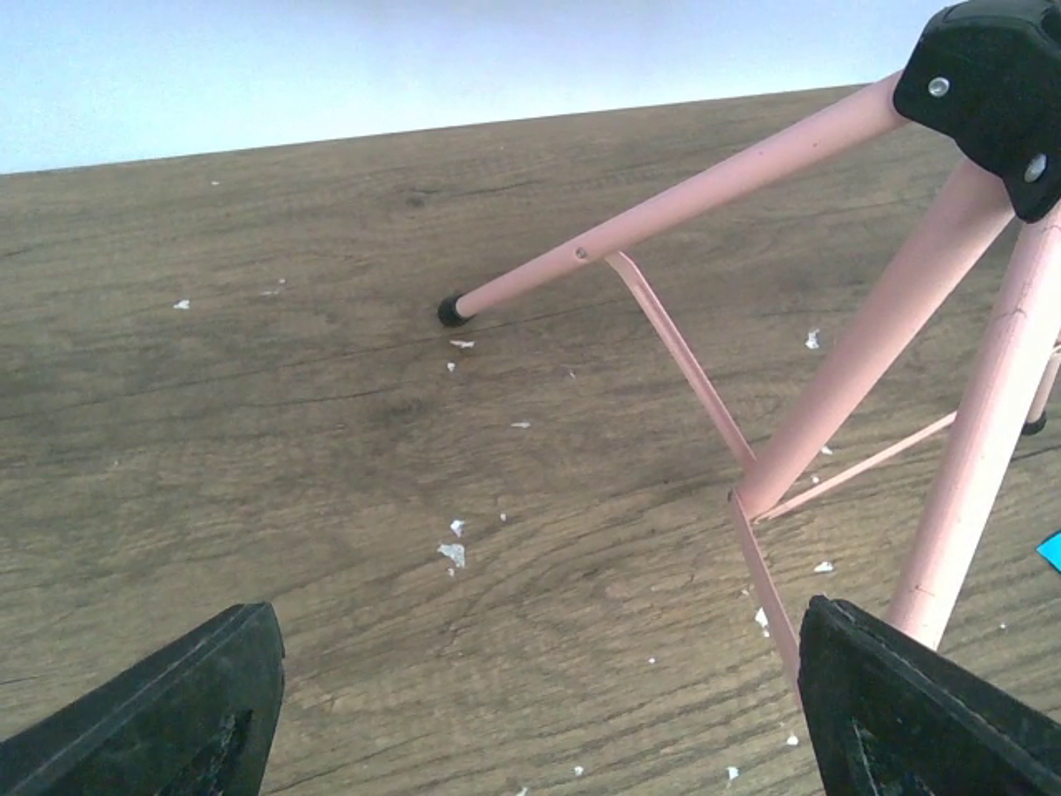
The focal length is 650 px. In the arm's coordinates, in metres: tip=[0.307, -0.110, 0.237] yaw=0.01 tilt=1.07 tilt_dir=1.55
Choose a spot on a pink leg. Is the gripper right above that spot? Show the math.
Pink leg: pixel (1025, 324)
Going straight down, the gripper lands: below the picture
Gap right in the picture: about 0.107 m
Gap up in the picture: about 0.069 m
Picture right, in the arm's axes = (cos(yaw), sin(yaw)) = (cos(0.01), sin(0.01)) = (1.000, 0.010)
Picture up, in the arm's axes = (-sin(yaw), cos(yaw)) = (-0.010, 1.000)
Move = gap right * picture right + gap up * picture up = 0.107 * (1.000, 0.010) + 0.069 * (-0.010, 1.000) = (0.106, 0.070) m
New position = tip + move = (0.307, -0.110) + (0.106, 0.070) = (0.413, -0.040) m
Distance to move = sqrt(0.106^2 + 0.070^2) = 0.127 m
Lined up (within 0.02 m)? 0.127 >= 0.02, so no
